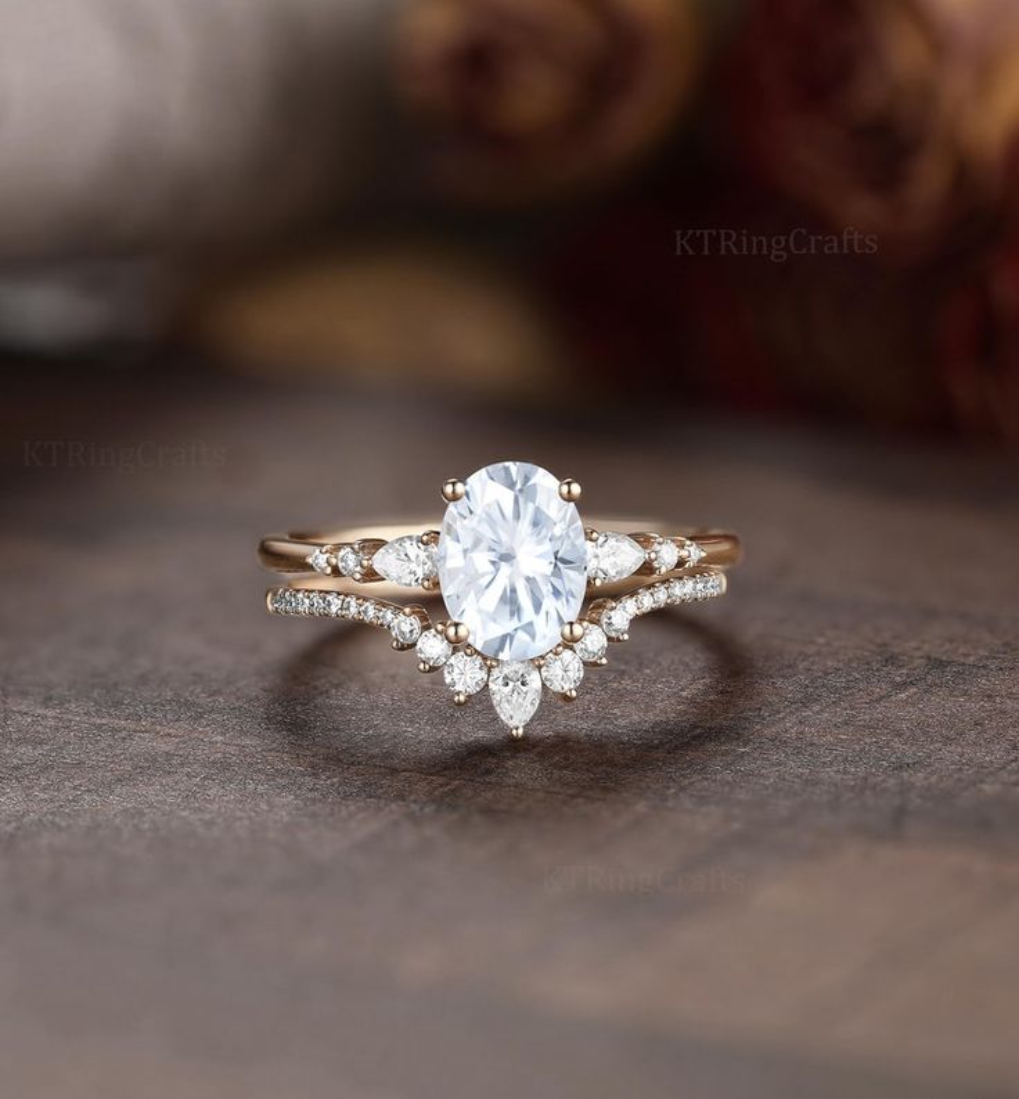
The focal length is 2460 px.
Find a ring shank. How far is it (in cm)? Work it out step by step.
Location: (309, 541)
Edge pixels: (259, 546), (737, 537)
Size in the image = sqrt((737 - 259)^2 + (546 - 537)^2) = 478 px
True size: about 2.0 cm
Depth = focal length * true size / size in the image = 2460 * 2.0 / 478 = 10.3 cm
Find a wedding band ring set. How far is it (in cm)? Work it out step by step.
Location: (500, 583)
Edge pixels: (267, 595), (724, 579)
Size in the image = sqrt((724 - 267)^2 + (595 - 579)^2) = 457 px
True size: about 1.8 cm
Depth = focal length * true size / size in the image = 2460 * 1.8 / 457 = 9.7 cm
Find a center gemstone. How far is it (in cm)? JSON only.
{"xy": [512, 561], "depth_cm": 9.7}
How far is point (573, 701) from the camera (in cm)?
9.8
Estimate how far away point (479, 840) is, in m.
0.09
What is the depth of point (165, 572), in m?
0.12
